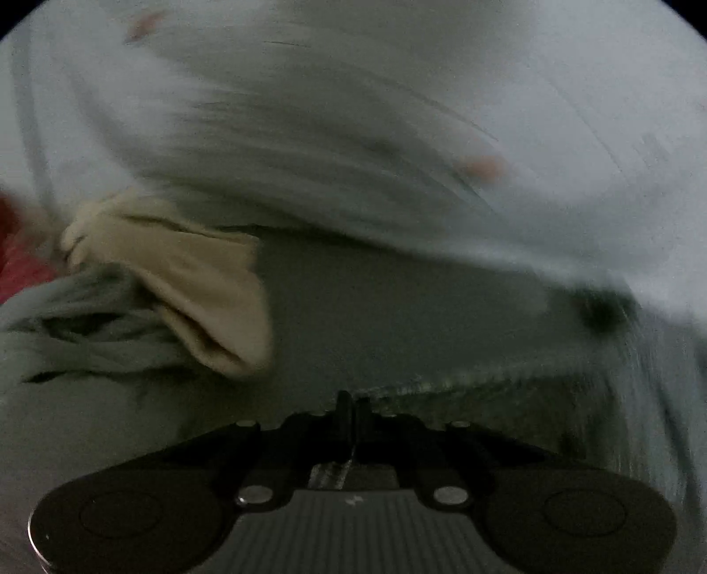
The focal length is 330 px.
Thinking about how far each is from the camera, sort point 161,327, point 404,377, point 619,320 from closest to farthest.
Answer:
point 161,327 → point 404,377 → point 619,320

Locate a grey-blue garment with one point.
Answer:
(89, 336)

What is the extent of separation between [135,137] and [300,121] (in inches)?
9.83

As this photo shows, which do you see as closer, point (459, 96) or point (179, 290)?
point (179, 290)

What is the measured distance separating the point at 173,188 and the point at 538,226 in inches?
21.40

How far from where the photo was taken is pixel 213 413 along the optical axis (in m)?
0.24

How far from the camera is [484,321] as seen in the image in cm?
38.0

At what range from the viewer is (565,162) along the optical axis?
343 millimetres

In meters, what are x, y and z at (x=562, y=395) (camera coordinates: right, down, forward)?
(0.223, 0.086, 0.303)

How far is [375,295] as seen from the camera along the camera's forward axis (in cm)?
38.6

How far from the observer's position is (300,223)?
45.7 centimetres

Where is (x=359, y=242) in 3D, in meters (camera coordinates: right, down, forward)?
(0.004, -0.106, 0.471)

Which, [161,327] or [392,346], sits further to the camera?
[392,346]

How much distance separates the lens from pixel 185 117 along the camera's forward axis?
13.16 inches

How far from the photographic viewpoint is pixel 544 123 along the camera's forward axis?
12.32 inches

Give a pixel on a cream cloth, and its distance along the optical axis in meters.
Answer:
[199, 283], 0.251 meters

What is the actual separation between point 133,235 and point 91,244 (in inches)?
1.91

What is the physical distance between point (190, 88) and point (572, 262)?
0.63 metres

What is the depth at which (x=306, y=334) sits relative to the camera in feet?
1.05
